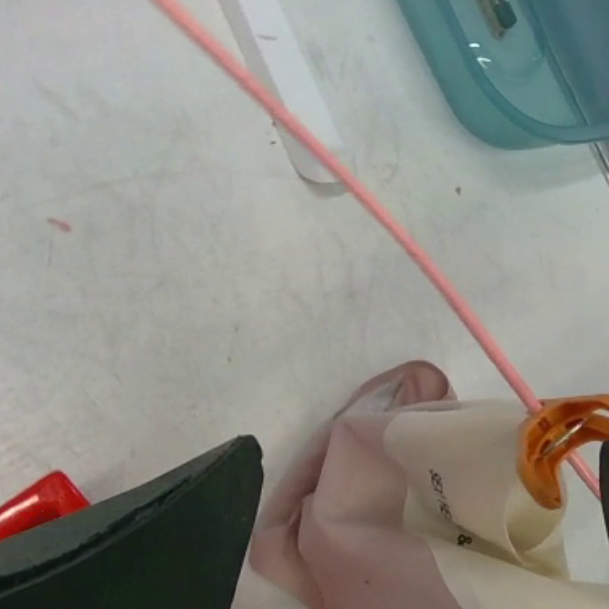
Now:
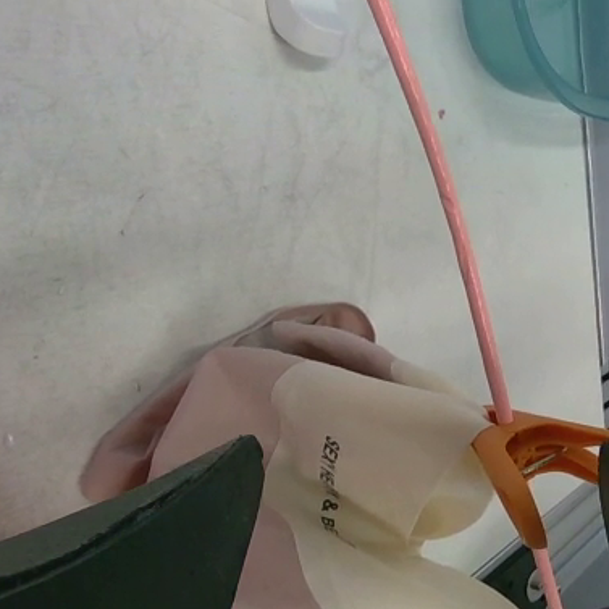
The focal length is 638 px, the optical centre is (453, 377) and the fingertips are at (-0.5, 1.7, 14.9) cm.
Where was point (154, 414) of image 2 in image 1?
[290, 493]
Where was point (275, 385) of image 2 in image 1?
[384, 441]
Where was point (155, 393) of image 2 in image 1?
[286, 476]
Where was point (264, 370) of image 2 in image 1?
[375, 432]
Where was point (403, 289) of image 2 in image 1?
[470, 343]
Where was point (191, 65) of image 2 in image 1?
[248, 223]
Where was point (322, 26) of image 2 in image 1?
[334, 159]
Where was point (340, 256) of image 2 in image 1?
[405, 329]
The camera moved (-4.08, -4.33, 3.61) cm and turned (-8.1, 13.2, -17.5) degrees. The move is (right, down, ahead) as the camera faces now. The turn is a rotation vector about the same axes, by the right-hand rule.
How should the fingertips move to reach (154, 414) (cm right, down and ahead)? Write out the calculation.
Same point in image 1: (290, 493)
Lens distortion: small
Without the rotation = (290, 493) rotated by (8.1, -13.2, 17.5) degrees = (109, 327)
Parallax in y = 327 - 414 = -87 px
Pixels from centre = 327 - 377 = -50 px
Depth = (focal length × move down - pixels from centre × move ahead) / parallax = (638 × (-4.33) - (-50) × 3.61) / (-87) = (-2762.54 - (-180.5)) / (-87) = -2582.04 / (-87) = 29.7 cm
Right of the camera ≈ -14.1 cm
Down from the camera ≈ 1.7 cm
From the fingertips = (right, down, depth) - fingertips = (-14.1, 1.7, 29.7) - (-0.5, 1.7, 14.9) = (-13.6, 0.0, 14.8) cm
If I closed now, would that point be between the fingertips? no
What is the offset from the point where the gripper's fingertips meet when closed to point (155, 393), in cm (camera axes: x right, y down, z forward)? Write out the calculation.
Same point in image 1: (286, 476)
Lens distortion: small
Without the rotation = (286, 476) rotated by (8.1, -13.2, 17.5) degrees = (109, 308)
Parallax in y = 308 - 393 = -85 px
Pixels from centre = 308 - 377 = -69 px
Depth = (focal length × move down - pixels from centre × move ahead) / parallax = (638 × (-4.33) - (-69) × 3.61) / (-85) = (-2762.54 - (-249.09)) / (-85) = -2513.45 / (-85) = 29.6 cm
Right of the camera = (x - centre x) × depth / focal length = (155 - 453) × 29.6 / 638 = -13.8 cm
Down from the camera = (y - centre y) × depth / focal length = (393 - 377) × 29.6 / 638 = 0.7 cm
From the fingertips = (right, down, depth) - fingertips = (-13.8, 0.7, 29.6) - (-0.5, 1.7, 14.9) = (-13.3, -1.0, 14.7) cm
If I closed now, would that point be between the fingertips? no
